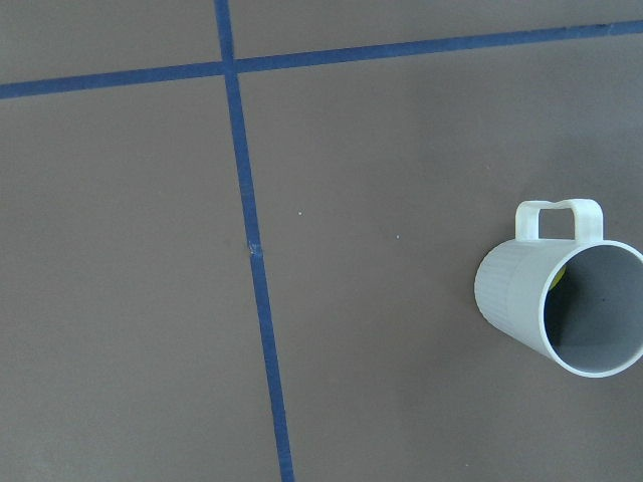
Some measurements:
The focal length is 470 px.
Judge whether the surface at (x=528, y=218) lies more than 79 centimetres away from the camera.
no
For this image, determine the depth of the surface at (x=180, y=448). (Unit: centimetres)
35.3
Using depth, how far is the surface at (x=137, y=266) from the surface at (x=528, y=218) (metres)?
0.297
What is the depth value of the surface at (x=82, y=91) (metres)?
0.329
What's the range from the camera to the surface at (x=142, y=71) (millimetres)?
333
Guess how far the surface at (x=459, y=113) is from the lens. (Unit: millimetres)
362
